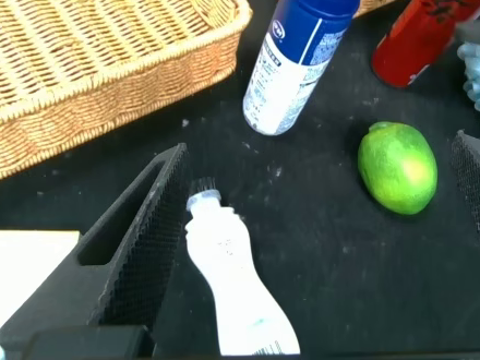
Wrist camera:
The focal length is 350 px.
Quick check: width of the lime (centimeters)?
Answer:
6.4 centimetres
Tell me the distance from the viewpoint to the lime. Measure in centimeters.
Answer:
28.4 centimetres
